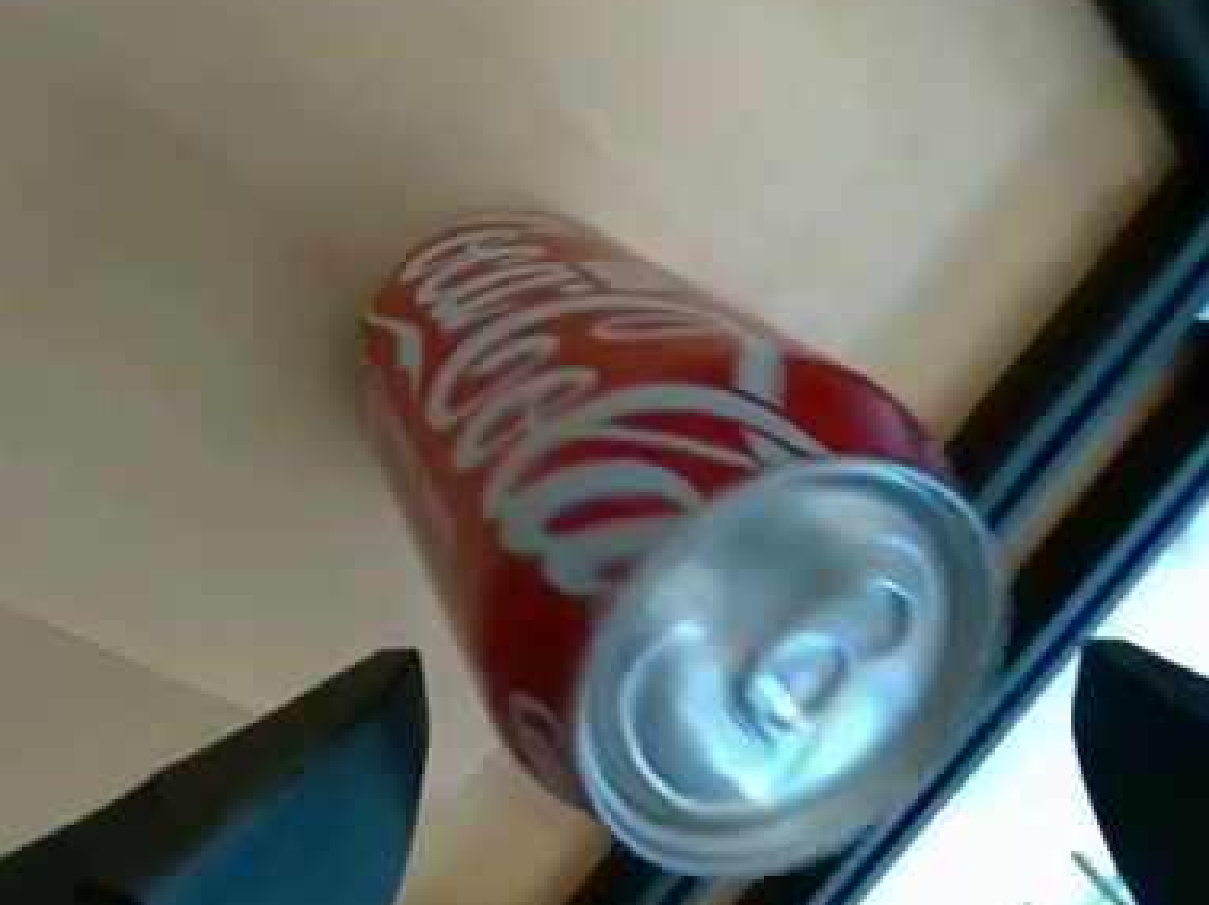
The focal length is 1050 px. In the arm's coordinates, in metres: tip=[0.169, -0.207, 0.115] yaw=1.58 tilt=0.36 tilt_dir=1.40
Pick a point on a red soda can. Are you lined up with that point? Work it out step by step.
Red soda can: at (663, 631)
Going straight down, the gripper lands at: (741, 686)
Gap right in the picture ≈ -0.009 m
Gap up in the picture ≈ 0.009 m
Picture right, in the arm's axes = (cos(yaw), sin(yaw)) = (cos(1.58), sin(1.58)) = (-0.009, 1.000)
Picture up, in the arm's axes = (-sin(yaw), cos(yaw)) = (-1.000, -0.009)
Move = gap right · picture right + gap up · picture up = -0.009 · (-0.009, 1.000) + 0.009 · (-1.000, -0.009) = (-0.009, -0.009) m
Goal = tip + move = (0.169, -0.207) + (-0.009, -0.009) = (0.160, -0.216) m
Distance to move = √((-0.009)² + (-0.009)²) = 0.013 m
Lined up (within 0.02 m)? 0.013 < 0.02, so yes
